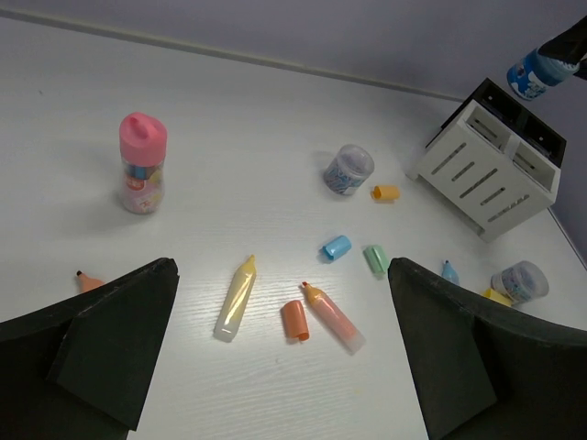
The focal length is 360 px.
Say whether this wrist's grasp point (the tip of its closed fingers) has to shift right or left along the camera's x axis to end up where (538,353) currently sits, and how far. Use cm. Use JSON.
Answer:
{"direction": "right", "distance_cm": 4.6}

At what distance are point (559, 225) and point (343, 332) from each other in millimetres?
604

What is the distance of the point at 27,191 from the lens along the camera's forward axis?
375 millimetres

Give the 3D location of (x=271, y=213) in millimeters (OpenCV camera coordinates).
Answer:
(-32, -16, 483)

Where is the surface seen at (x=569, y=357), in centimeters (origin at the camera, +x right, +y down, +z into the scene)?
(4.0, 1.9, 5.2)

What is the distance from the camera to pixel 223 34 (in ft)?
2.054

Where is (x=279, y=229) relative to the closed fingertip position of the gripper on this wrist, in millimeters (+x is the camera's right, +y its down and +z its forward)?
(-16, -10, 324)

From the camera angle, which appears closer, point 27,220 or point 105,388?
point 105,388

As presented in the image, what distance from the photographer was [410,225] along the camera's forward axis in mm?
571

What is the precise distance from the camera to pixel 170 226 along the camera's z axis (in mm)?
417

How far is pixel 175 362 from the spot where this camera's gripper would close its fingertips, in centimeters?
25.7

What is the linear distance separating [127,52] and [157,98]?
9.8 cm

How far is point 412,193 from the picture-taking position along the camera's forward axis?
2.010 ft

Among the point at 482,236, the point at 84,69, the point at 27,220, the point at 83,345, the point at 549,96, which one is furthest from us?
the point at 549,96

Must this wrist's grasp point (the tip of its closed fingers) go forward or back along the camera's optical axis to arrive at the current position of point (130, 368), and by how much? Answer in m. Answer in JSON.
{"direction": "back", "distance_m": 0.039}

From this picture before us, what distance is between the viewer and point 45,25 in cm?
51.6

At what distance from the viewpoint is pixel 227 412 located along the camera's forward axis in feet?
1.127

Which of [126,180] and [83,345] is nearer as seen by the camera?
[83,345]

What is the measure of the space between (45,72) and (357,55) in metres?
0.545

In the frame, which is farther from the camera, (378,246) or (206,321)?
(378,246)

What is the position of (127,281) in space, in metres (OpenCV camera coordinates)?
(-0.054, 0.018, 0.113)

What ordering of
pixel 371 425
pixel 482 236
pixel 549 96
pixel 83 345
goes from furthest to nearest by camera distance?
pixel 549 96 > pixel 482 236 > pixel 371 425 > pixel 83 345

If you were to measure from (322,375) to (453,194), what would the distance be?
382 mm

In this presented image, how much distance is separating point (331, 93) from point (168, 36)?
0.302m

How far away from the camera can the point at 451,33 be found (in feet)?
2.396

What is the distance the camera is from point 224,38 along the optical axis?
0.635m

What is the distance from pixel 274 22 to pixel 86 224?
473 millimetres
